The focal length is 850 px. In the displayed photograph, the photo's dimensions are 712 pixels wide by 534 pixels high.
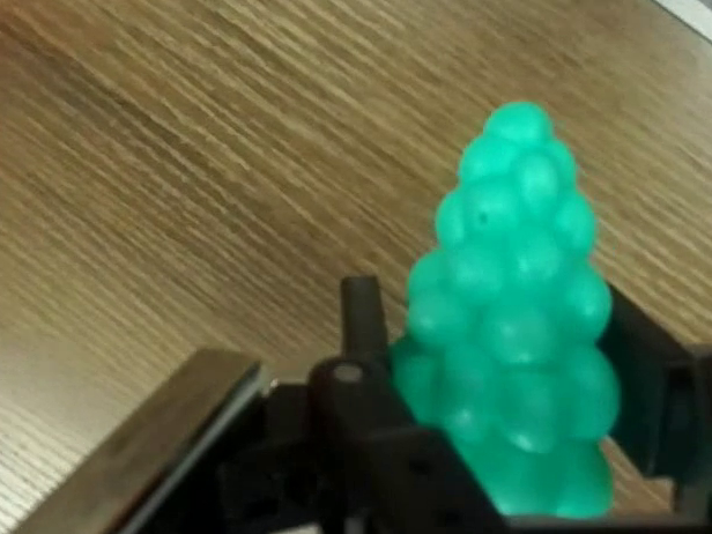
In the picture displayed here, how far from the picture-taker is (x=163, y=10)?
249 mm

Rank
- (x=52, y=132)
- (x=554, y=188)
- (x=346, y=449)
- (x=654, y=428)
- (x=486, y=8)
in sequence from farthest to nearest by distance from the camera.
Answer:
(x=52, y=132)
(x=486, y=8)
(x=554, y=188)
(x=654, y=428)
(x=346, y=449)

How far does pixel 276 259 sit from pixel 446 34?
8.5 cm

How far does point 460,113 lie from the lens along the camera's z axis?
0.793ft

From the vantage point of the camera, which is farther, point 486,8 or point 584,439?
point 486,8

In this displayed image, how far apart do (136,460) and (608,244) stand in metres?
0.175

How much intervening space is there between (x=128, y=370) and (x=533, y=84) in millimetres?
157

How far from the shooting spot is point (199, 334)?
275 mm

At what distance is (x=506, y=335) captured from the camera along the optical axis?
0.147 m

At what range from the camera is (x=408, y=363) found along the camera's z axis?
6.03 inches

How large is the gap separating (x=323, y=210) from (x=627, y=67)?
3.75 inches

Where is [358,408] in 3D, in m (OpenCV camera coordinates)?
(0.000, 0.019, 0.117)

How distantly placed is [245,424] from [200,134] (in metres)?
0.157

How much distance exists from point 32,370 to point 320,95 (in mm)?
136

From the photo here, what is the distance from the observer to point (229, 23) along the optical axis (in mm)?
246

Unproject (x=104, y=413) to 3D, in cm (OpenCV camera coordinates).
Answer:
(-8.5, 4.9, 28.5)

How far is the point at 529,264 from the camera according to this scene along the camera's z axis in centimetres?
15.4

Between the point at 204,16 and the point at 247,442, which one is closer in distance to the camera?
the point at 247,442

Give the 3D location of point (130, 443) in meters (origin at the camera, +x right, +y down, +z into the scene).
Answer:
(-0.029, 0.023, 0.109)

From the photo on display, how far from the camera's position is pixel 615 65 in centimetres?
23.3

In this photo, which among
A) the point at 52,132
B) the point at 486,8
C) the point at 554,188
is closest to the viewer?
the point at 554,188

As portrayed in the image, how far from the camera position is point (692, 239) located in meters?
0.242

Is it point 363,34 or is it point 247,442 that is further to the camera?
point 363,34
